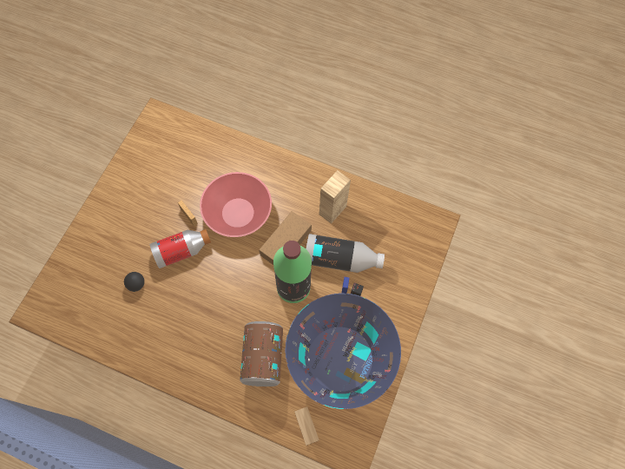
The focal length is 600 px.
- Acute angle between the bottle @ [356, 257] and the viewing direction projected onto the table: 83 degrees
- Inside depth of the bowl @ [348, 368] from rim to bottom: 91 mm
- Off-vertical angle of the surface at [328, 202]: 0 degrees
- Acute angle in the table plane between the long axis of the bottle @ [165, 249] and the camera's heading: 65 degrees
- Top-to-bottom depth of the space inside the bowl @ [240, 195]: 44 mm
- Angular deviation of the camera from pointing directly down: 22 degrees
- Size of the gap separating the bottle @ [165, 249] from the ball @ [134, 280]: 35 mm
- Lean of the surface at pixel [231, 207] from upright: 89 degrees
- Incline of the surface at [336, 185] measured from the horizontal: 1 degree
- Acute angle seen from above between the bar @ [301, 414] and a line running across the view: 70 degrees
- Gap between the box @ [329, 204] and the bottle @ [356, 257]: 46 mm
